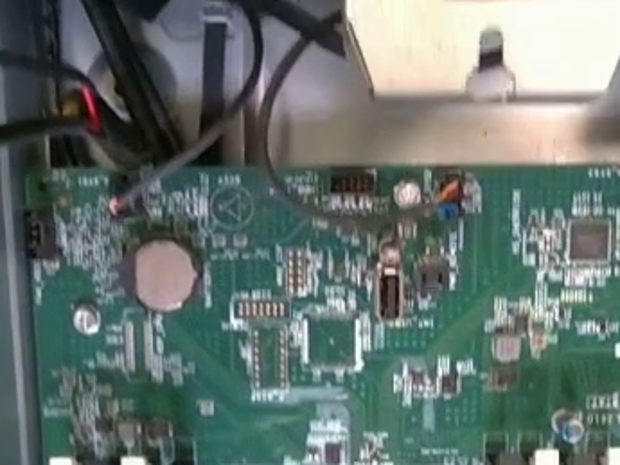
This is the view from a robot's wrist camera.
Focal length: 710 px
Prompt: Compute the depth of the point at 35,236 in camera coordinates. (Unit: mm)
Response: About 205 mm.

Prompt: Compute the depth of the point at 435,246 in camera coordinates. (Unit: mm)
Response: About 201 mm.

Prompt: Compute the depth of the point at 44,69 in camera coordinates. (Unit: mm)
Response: About 214 mm.

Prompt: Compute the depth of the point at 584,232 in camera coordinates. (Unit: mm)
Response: About 199 mm.

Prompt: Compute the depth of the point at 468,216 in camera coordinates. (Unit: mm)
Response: About 201 mm.

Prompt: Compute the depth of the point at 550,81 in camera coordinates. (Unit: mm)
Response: About 118 mm.

